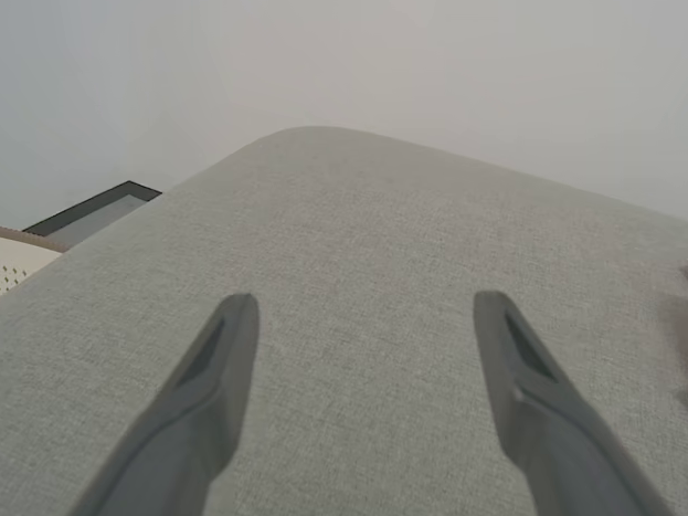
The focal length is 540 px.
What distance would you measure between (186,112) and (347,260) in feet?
2.52

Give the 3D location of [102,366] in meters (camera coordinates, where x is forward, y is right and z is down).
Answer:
(0.277, -0.119, 0.053)

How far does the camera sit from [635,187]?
2.413 ft

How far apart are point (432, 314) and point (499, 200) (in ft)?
0.58

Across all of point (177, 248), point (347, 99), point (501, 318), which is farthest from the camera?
point (347, 99)

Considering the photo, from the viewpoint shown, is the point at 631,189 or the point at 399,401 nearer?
the point at 399,401

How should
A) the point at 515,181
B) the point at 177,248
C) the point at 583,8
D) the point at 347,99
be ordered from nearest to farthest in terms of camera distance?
the point at 177,248, the point at 515,181, the point at 583,8, the point at 347,99

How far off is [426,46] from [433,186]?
381 mm

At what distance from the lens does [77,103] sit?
37.80 inches

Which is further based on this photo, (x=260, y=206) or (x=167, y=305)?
(x=260, y=206)

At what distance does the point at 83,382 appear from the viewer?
270mm

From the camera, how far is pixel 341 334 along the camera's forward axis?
11.81 inches

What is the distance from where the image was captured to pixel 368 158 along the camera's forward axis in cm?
50.2

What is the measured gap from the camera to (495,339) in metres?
0.09

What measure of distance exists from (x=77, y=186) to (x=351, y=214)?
32.50 inches

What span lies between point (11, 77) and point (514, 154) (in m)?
0.76

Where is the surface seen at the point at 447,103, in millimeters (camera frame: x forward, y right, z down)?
(786, 152, -228)

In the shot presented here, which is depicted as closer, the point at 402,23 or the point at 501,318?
the point at 501,318

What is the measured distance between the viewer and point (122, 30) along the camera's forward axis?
97.1 cm

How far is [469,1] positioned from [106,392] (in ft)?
2.16

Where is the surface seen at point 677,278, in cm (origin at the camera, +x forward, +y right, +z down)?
(37.4, 23.6, 1.6)

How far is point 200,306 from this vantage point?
0.31 metres

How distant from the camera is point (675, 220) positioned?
461 millimetres
